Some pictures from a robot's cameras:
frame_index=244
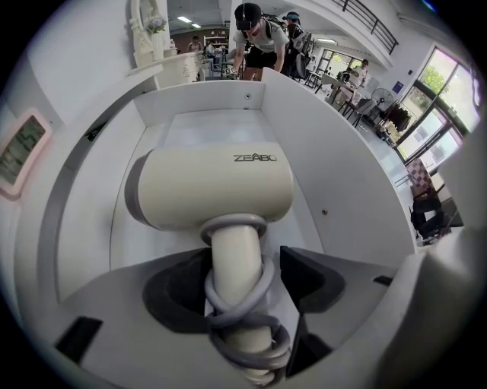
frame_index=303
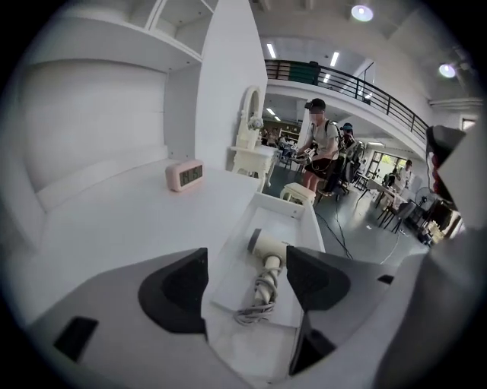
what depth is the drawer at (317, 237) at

Around 27.5 centimeters.

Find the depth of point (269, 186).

Around 234.7 centimeters.

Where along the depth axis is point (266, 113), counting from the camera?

Around 450.3 centimeters.

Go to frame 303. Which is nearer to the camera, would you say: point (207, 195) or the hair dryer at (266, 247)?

The hair dryer at (266, 247).

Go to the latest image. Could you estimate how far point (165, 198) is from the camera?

Around 29.1 centimeters.

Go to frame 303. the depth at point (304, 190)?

Around 139.8 centimeters.

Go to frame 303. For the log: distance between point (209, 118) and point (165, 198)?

Around 82.3 centimeters.

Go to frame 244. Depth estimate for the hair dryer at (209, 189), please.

Around 6.4 centimeters.

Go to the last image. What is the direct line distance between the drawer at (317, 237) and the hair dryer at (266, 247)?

Around 14.6 centimeters.

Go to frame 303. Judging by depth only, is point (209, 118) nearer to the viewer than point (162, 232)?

No.

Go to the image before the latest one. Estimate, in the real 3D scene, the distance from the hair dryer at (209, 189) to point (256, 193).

Around 2.7 centimeters.

